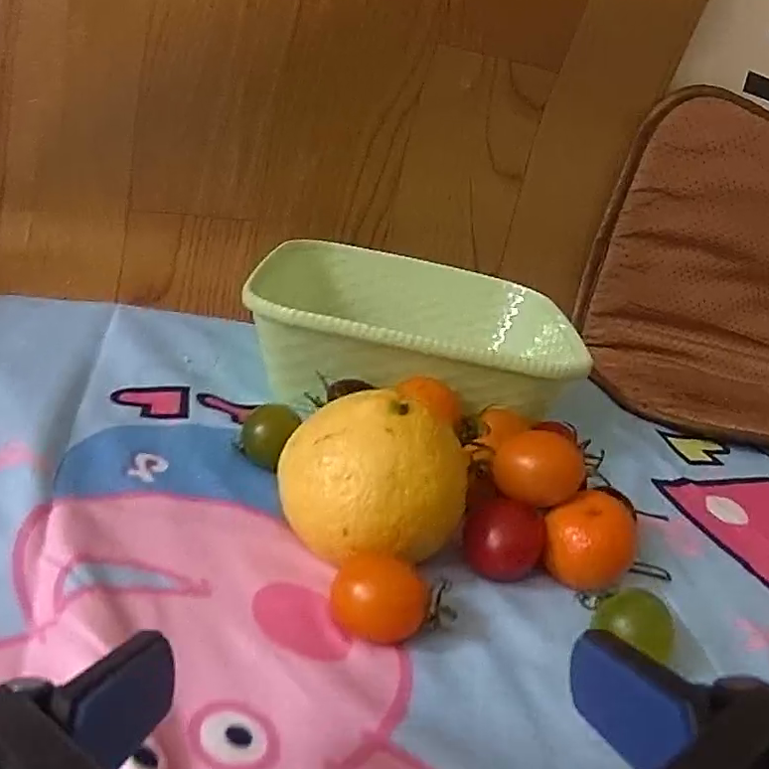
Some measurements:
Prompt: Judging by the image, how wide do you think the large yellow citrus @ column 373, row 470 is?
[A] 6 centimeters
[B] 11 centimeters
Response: A

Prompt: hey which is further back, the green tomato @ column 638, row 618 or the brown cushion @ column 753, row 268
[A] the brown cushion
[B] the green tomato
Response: A

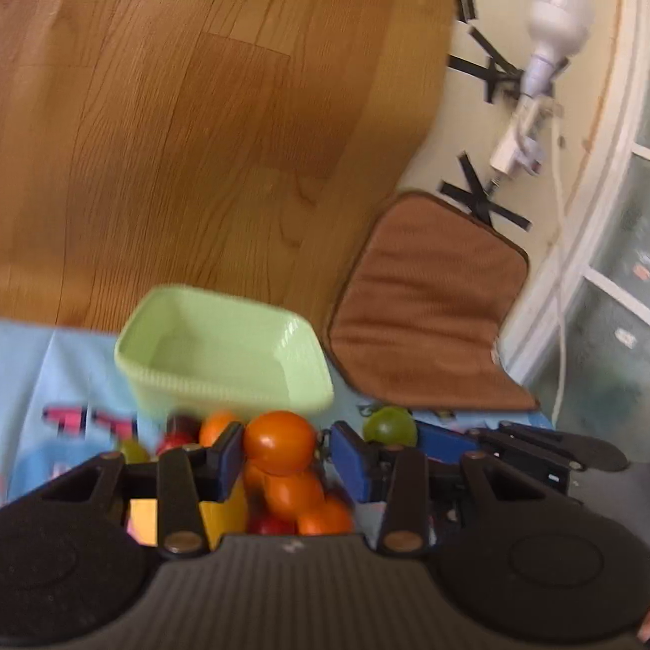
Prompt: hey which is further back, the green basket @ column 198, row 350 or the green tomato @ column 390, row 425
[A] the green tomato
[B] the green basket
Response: B

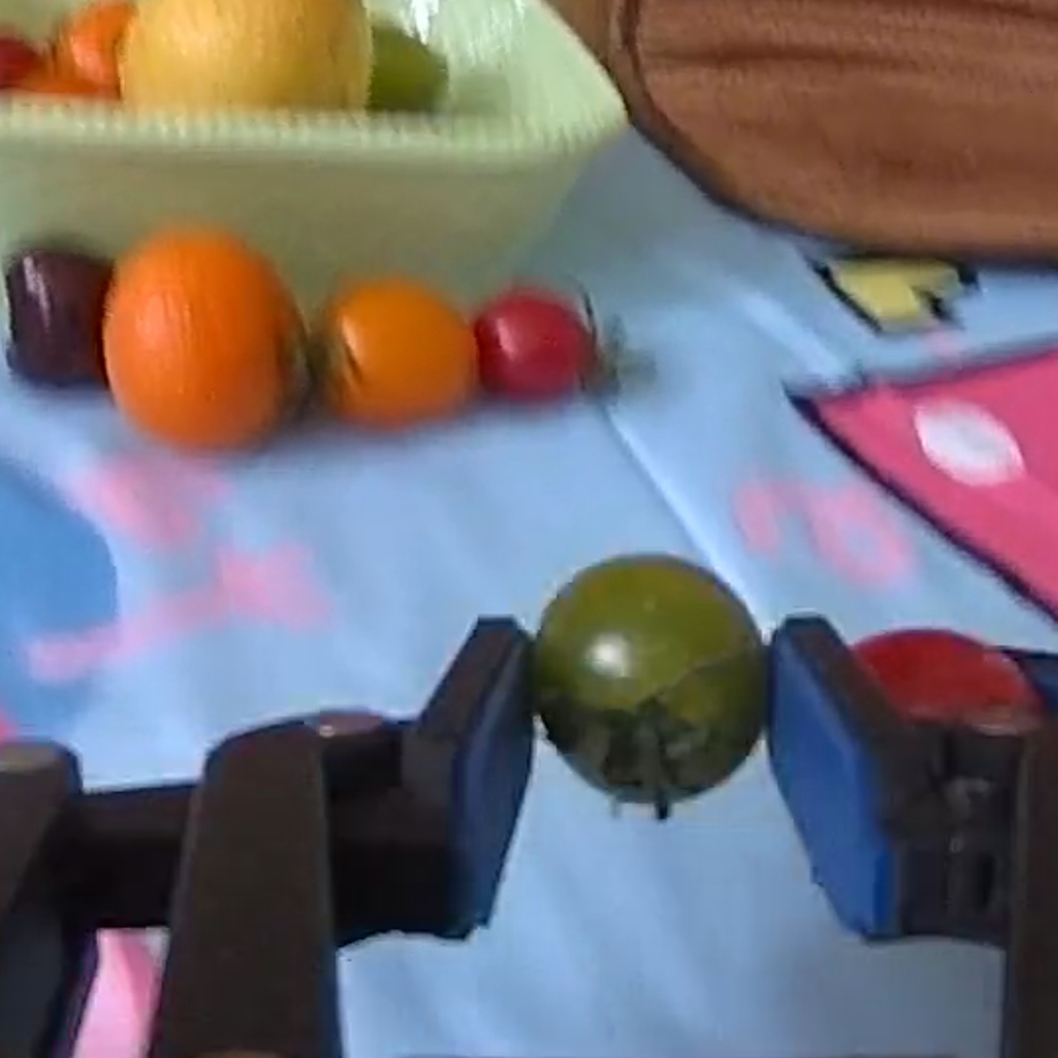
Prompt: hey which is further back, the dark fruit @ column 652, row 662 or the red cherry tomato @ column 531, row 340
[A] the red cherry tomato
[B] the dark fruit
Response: A

